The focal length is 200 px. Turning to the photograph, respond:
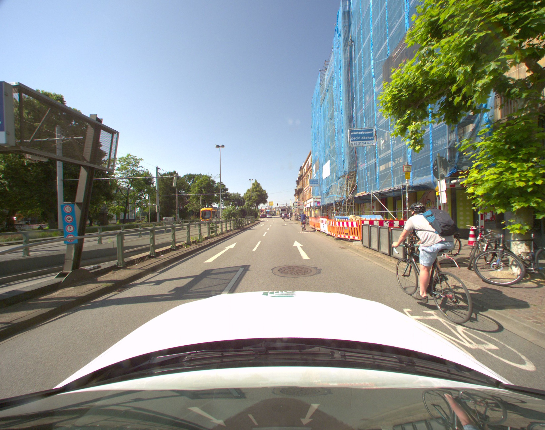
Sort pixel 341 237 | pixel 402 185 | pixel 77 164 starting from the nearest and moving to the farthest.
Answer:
1. pixel 77 164
2. pixel 402 185
3. pixel 341 237

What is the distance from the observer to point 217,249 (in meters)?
9.56

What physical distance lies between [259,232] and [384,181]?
35.9 feet

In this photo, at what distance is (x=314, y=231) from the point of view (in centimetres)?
1813

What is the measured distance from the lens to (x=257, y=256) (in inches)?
300

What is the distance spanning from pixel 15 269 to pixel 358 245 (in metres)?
12.6

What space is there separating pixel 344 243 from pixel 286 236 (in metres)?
4.77

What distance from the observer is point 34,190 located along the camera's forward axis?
19529mm

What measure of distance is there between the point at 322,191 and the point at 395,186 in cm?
1844

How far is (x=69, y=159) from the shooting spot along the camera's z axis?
456 cm

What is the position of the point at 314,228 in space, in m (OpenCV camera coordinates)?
(3.74, 1.43, 20.18)

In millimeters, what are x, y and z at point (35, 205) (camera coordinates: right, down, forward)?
(-29881, -1061, 25333)

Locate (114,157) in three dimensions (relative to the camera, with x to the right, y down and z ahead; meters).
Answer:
(-4.54, -1.57, 5.74)

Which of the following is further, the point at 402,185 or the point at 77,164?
the point at 402,185

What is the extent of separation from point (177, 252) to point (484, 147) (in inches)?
391

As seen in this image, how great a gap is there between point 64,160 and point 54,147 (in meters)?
0.37

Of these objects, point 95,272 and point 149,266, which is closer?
point 95,272

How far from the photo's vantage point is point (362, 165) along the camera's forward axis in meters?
14.6

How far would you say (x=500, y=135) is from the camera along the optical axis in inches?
168

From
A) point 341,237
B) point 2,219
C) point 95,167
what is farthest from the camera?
point 2,219

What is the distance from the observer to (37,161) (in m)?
4.18

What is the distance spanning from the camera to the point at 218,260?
284 inches
